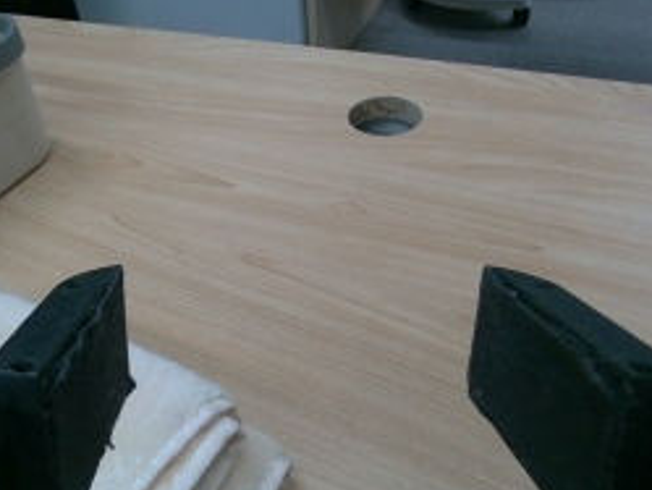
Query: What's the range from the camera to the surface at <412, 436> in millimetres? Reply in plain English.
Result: The depth is 227 millimetres.
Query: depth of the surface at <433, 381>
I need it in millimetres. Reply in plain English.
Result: Estimated at 246 millimetres.
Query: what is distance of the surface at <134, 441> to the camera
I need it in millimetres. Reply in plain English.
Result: 174 millimetres from the camera.
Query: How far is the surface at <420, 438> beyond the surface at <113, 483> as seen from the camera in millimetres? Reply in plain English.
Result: The gap is 59 millimetres.
